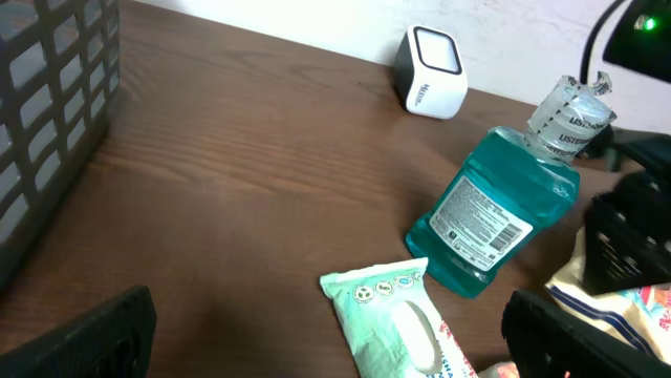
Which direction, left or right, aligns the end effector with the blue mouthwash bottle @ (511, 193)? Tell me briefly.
The blue mouthwash bottle @ (511, 193)? right.
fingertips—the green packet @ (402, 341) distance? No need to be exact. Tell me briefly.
5 in in a straight line.
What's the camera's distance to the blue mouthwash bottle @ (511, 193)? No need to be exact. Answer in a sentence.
Its depth is about 9 in.
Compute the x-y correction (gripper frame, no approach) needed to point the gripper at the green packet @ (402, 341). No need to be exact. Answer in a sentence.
Move 2 in right and 4 in down.
